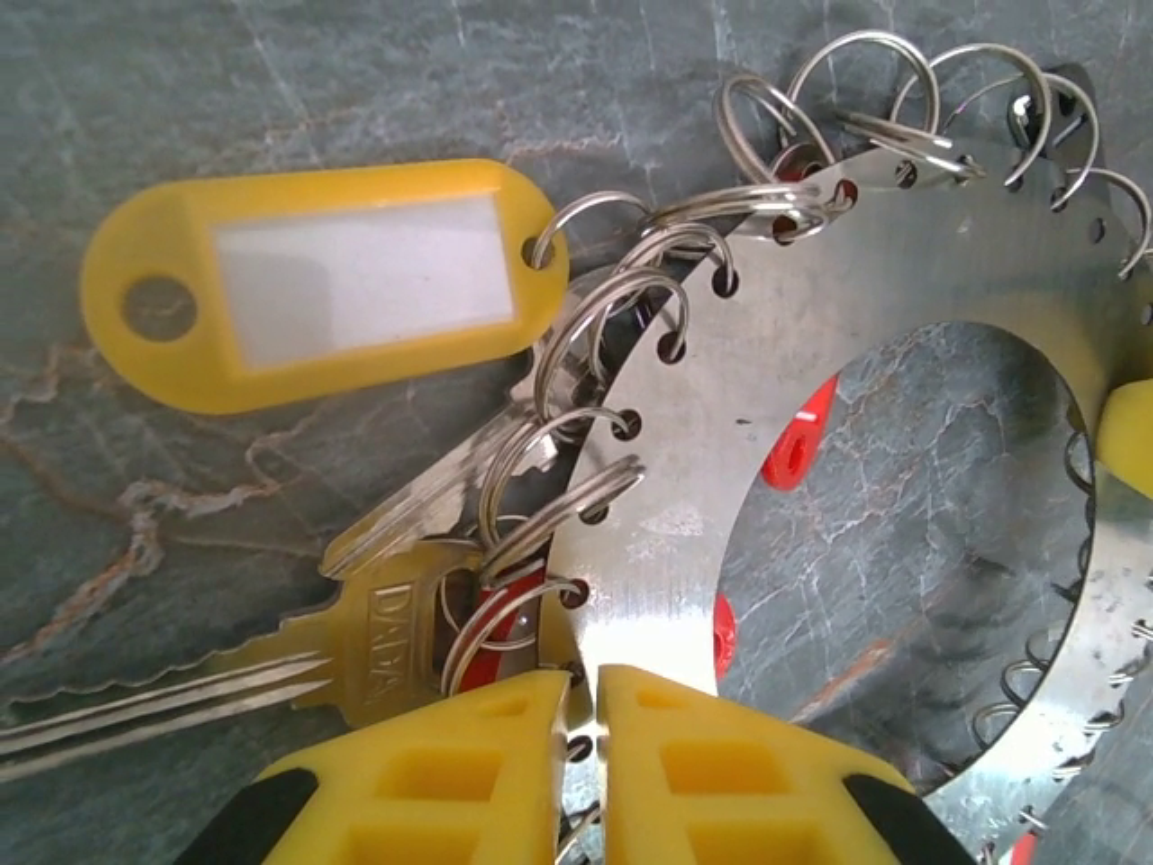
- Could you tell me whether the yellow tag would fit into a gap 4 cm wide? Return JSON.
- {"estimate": true}
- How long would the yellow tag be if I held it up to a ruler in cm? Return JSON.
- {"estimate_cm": 5.0}
